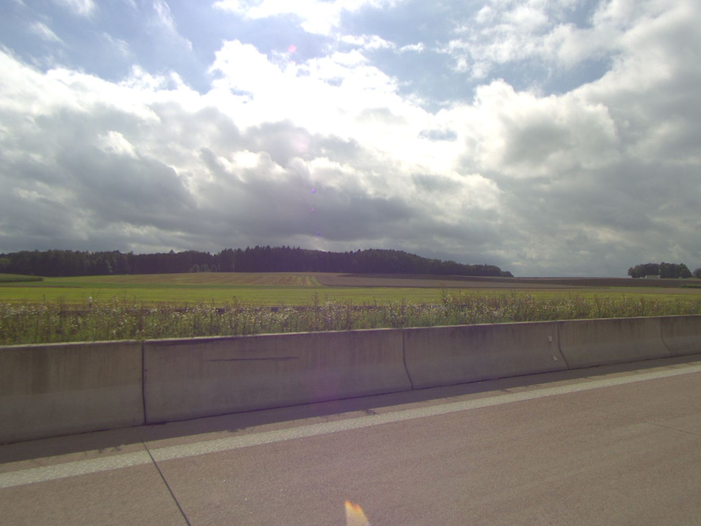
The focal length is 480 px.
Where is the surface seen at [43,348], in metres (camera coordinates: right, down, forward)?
(-2.95, 0.79, 4.44)

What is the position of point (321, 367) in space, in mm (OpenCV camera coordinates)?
(-374, 1275, 6080)

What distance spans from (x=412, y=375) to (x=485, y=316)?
236cm

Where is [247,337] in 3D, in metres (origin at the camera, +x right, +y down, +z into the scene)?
(-1.22, 0.84, 5.60)

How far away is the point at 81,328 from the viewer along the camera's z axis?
4868 millimetres

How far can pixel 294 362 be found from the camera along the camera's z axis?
5.88 meters

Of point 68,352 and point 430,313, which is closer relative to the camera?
point 68,352

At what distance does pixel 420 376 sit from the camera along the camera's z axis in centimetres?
676

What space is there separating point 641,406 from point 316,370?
400 centimetres

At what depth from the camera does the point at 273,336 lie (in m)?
5.74

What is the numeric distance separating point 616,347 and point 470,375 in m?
4.05

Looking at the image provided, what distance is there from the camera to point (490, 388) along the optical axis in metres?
6.64

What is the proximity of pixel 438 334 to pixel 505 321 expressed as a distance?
150 cm

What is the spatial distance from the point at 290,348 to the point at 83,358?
2.28 metres

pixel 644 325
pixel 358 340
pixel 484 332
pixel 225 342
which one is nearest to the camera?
pixel 225 342

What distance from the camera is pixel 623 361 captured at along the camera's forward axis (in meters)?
9.04

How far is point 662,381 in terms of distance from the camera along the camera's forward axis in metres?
7.33

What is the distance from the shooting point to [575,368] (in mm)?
8262

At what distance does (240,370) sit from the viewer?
5.45 metres

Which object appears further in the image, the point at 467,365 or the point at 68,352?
the point at 467,365

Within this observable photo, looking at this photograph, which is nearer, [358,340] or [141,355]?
[141,355]

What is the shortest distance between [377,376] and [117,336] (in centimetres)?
327

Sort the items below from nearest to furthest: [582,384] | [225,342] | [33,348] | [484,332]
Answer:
[33,348] → [225,342] → [582,384] → [484,332]
